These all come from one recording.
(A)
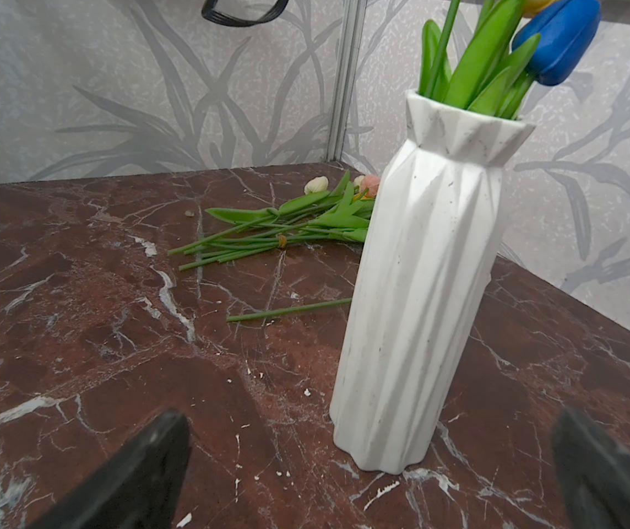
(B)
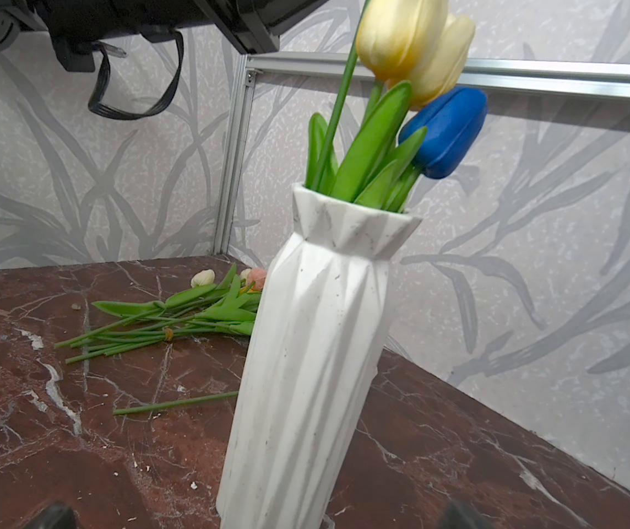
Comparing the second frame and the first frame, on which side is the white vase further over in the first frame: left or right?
right
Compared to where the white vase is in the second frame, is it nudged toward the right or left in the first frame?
right
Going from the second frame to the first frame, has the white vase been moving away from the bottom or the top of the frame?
the bottom
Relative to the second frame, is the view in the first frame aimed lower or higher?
lower
